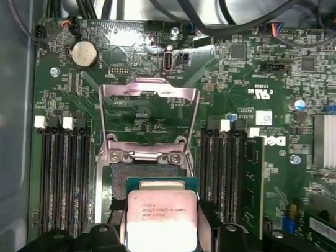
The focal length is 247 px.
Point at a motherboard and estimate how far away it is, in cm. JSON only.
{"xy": [217, 87], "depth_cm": 19.8}
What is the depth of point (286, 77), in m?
0.199
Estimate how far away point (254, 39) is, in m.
0.199
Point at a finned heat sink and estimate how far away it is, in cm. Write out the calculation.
Location: (330, 140)
Endpoints: (329, 115), (329, 168)
Size in pixels = 168 - 115 = 53 px
Actual size ≈ 4.1 cm
Distance from the camera = focal length · actual size / size in pixels = 247 · 4.1 / 53 = 19.1 cm
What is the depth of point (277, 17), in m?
0.210
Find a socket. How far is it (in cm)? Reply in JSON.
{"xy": [133, 171], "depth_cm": 19.0}
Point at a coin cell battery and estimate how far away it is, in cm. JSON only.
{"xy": [83, 54], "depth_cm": 19.1}
